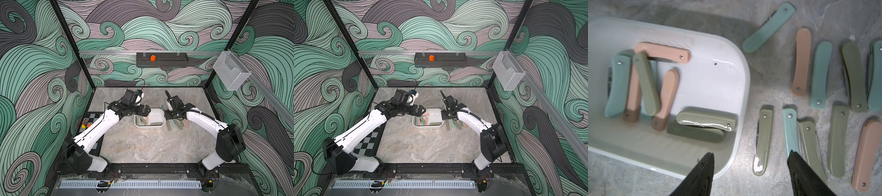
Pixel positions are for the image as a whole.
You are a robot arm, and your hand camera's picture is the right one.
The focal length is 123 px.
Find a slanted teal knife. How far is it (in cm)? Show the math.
Location: (768, 27)
Edges: (745, 51), (792, 5)
Apparent size = sqrt((792 - 745)**2 + (51 - 5)**2) = 66 px
Actual size ~ 10.0 cm
Distance = focal length * actual size / apparent size = 123 * 10.0 / 66 = 18.6 cm
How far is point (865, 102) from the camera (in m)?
0.184
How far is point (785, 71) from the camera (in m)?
0.201
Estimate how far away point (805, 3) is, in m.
0.198
